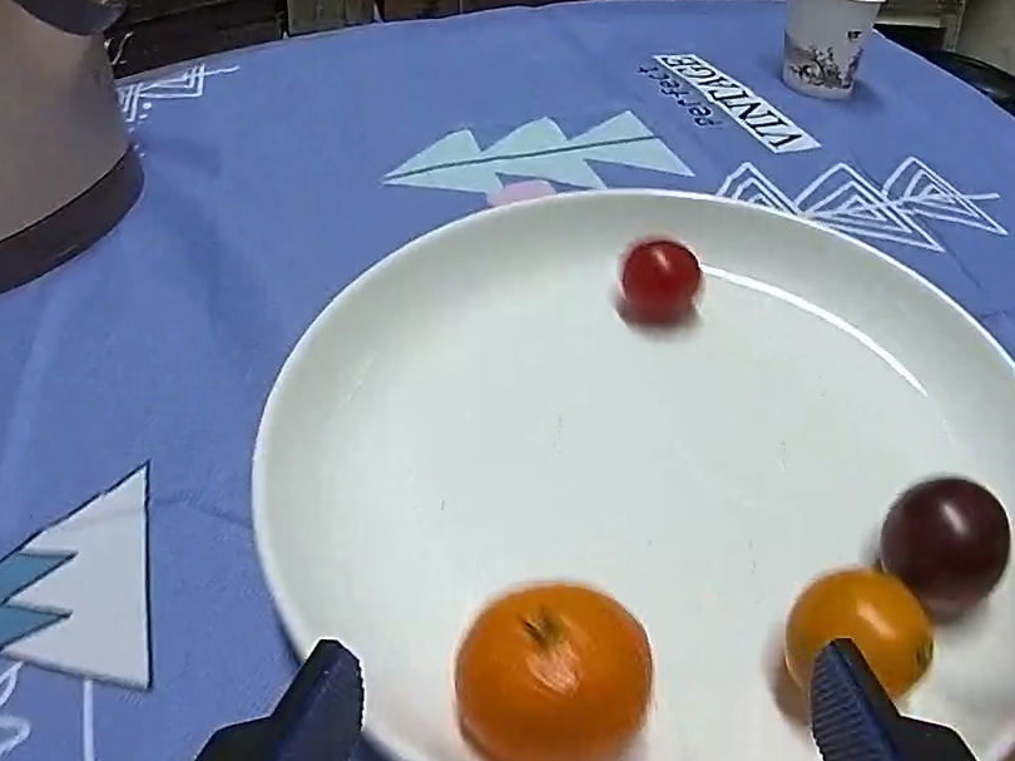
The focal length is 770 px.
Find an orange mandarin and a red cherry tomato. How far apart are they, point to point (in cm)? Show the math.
Orange mandarin: at (554, 698), depth ≈ 15.7 cm
Red cherry tomato: at (659, 281), depth ≈ 28.2 cm
Difference across the image ≈ 12.0 cm
Depth difference = 28.2 - 15.7 = 12.5 cm
Distance = sqrt(difference across the image^2 + depth difference^2) = sqrt(12.0^2 + 12.5^2) = 17.3 cm
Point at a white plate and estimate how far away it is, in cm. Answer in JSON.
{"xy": [534, 400], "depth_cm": 26.6}
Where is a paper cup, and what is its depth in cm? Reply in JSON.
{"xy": [828, 30], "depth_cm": 45.2}
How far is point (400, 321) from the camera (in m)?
0.27
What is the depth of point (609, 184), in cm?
38.6
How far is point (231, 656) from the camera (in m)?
0.20
